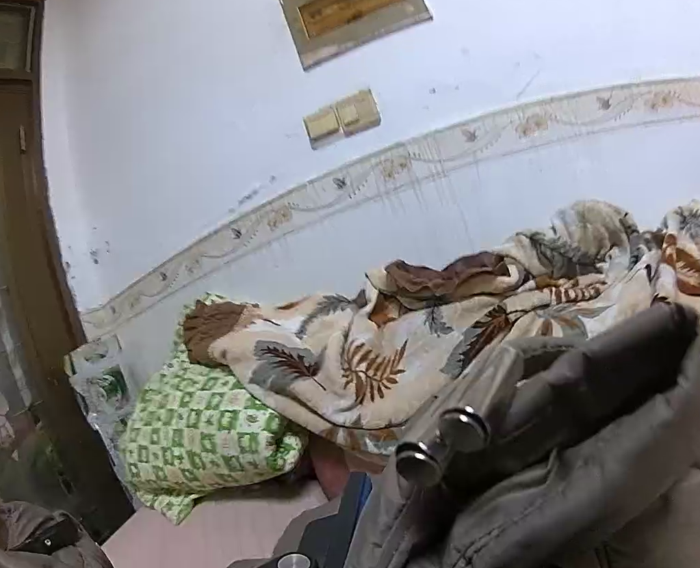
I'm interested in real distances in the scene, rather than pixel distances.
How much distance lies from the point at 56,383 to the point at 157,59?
1046 mm

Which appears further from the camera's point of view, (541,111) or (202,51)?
(202,51)

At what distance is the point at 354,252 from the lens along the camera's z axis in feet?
3.096

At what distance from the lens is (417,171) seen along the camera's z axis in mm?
877

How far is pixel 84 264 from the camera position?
4.193ft

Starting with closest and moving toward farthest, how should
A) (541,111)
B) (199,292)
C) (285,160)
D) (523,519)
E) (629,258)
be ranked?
(523,519) < (629,258) < (541,111) < (285,160) < (199,292)

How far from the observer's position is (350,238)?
945 millimetres

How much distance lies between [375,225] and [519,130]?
0.375m

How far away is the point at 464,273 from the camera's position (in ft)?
2.244

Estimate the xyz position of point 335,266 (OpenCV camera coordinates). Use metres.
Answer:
(-0.033, -0.040, 0.963)

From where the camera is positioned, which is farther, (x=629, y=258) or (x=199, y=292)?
(x=199, y=292)

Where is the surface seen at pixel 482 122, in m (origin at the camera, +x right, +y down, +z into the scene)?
(0.263, -0.355, 0.816)

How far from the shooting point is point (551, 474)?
0.064 m

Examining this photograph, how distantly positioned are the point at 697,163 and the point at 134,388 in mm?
1578

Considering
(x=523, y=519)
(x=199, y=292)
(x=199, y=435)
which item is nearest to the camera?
(x=523, y=519)

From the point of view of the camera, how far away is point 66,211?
4.123 feet

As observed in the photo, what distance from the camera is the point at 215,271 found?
3.579 feet

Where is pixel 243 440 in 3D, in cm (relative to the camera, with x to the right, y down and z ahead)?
(-18.0, 24.6, 63.6)

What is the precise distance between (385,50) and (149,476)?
3.527 feet

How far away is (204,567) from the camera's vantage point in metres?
0.543

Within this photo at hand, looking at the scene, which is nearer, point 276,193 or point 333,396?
point 333,396

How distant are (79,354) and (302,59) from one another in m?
0.999

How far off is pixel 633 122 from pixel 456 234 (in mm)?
473
